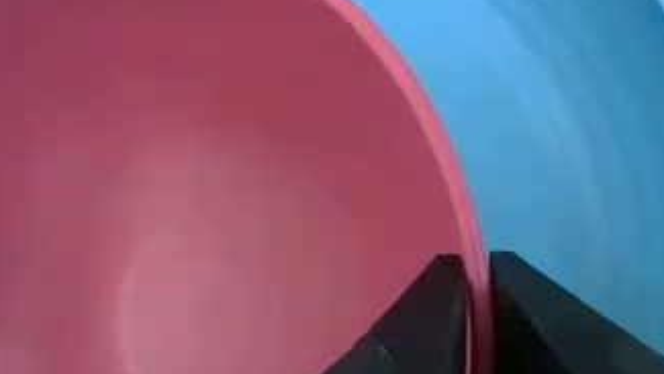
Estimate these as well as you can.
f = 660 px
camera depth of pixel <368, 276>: 0.137 m.
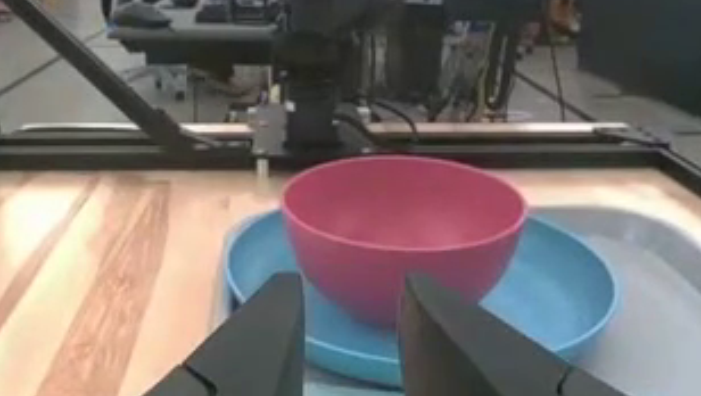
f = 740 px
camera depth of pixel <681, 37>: 4.020 m.
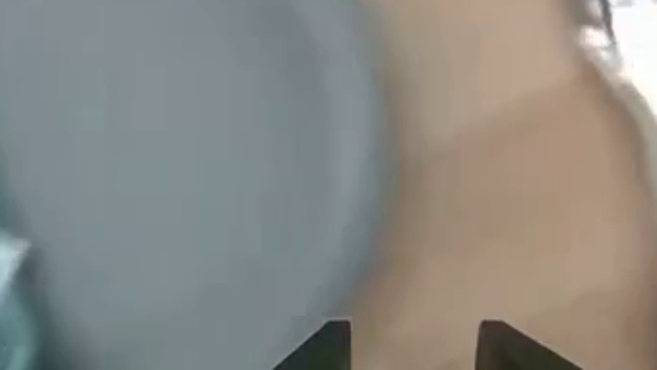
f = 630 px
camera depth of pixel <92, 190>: 0.153 m.
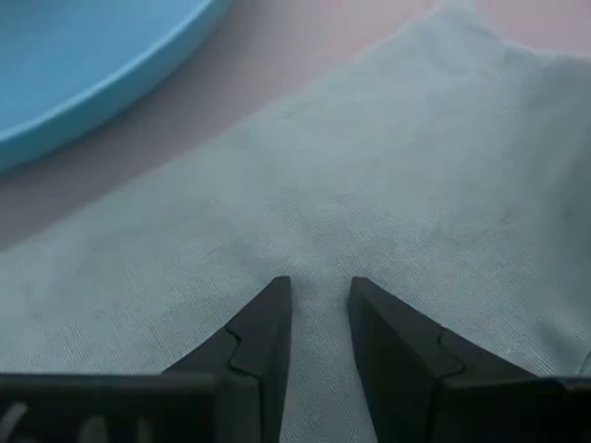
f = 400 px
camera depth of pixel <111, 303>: 0.100 m.
